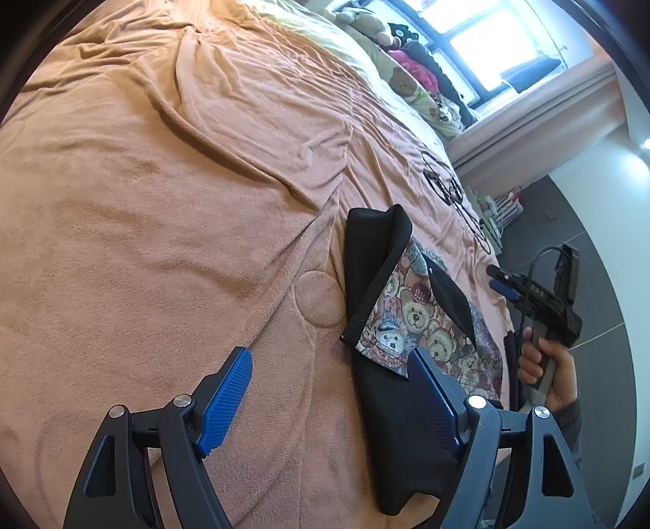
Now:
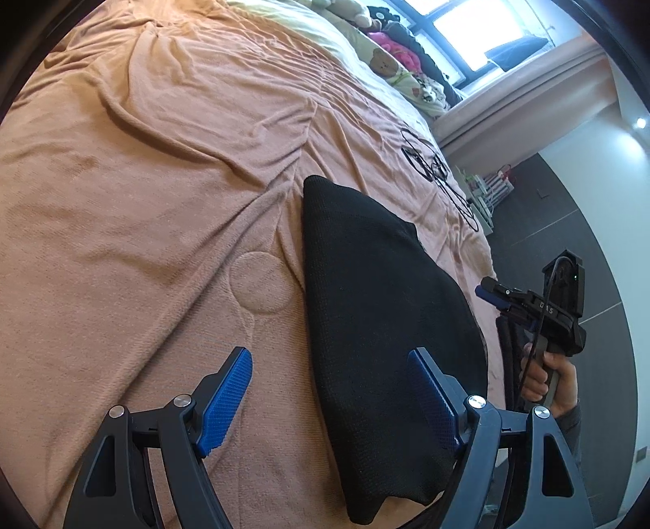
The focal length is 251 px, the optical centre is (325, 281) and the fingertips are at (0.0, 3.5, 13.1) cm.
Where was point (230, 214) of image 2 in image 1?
[294, 235]
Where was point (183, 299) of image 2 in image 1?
[262, 313]
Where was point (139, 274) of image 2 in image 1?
[213, 286]
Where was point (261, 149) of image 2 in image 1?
[310, 171]
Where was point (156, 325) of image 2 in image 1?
[236, 336]
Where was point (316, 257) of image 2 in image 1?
[357, 276]
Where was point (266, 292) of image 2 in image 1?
[325, 308]
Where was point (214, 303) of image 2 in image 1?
[283, 317]
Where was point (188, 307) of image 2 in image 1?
[267, 320]
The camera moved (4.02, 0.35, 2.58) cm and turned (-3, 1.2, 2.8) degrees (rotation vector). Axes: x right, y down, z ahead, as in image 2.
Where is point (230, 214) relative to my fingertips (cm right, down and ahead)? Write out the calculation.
Same point in image 1: (294, 235)
Lens distortion: too large to triangulate
Depth: about 18.1 cm
Right of the camera: about -7.4 cm
Down from the camera: about -5.2 cm
Offset = (right, down, depth) - fingertips = (-7.4, -5.2, 18.1) - (0.0, 3.5, 13.1) = (-7.4, -8.7, 5.0) cm
Between the fingers? no
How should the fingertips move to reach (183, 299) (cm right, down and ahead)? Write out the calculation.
Same point in image 1: (262, 313)
Lens distortion: too large to triangulate
Depth: about 13.1 cm
Right of the camera: about -8.4 cm
Down from the camera: about 1.1 cm
Offset = (right, down, depth) - fingertips = (-8.4, 1.1, 13.1) - (0.0, 3.5, 13.1) = (-8.4, -2.4, 0.0) cm
Between the fingers? no
